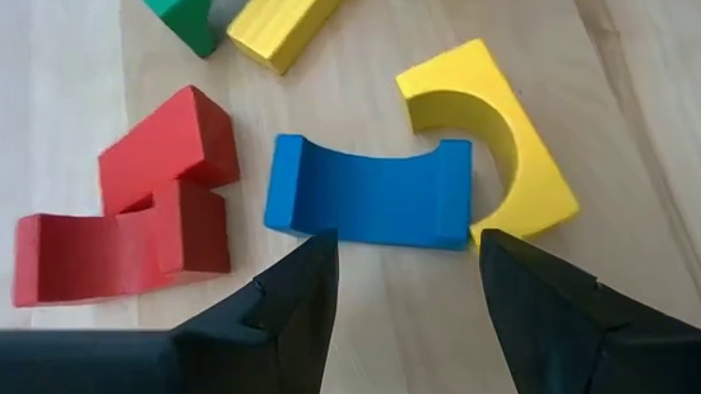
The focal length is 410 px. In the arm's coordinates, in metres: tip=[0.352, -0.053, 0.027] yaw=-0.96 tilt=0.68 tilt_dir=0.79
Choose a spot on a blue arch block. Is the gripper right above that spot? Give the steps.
Blue arch block: pixel (368, 191)
Where the gripper would land: (415, 267)
Offset right in the image ~ -0.014 m
Offset up in the image ~ 0.023 m
Image right, in the arm's axes = (cos(yaw), sin(yaw)) = (cos(-0.96), sin(-0.96)) = (0.574, -0.819)
Image up, in the arm's axes = (-sin(yaw), cos(yaw)) = (0.819, 0.574)
Move = offset right * image right + offset up * image up = -0.014 * (0.574, -0.819) + 0.023 * (0.819, 0.574) = (0.011, 0.025) m
Target = tip + move = (0.352, -0.053) + (0.011, 0.025) = (0.363, -0.028) m
Length of the move = sqrt(0.011**2 + 0.025**2) = 0.027 m
Lined up (within 0.02 m)? 0.027 >= 0.02, so no
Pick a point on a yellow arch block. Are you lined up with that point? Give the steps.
Yellow arch block: pixel (490, 140)
Where the gripper would land: (415, 267)
Offset right in the image ~ 0.027 m
Offset up in the image ~ 0.041 m
Image right, in the arm's axes = (cos(yaw), sin(yaw)) = (cos(-0.96), sin(-0.96)) = (0.574, -0.819)
Image up, in the arm's axes = (-sin(yaw), cos(yaw)) = (0.819, 0.574)
Move = offset right * image right + offset up * image up = 0.027 * (0.574, -0.819) + 0.041 * (0.819, 0.574) = (0.049, 0.001) m
Target = tip + move = (0.352, -0.053) + (0.049, 0.001) = (0.401, -0.052) m
Length of the move = sqrt(0.049**2 + 0.001**2) = 0.049 m
Lined up (within 0.02 m)? 0.049 >= 0.02, so no
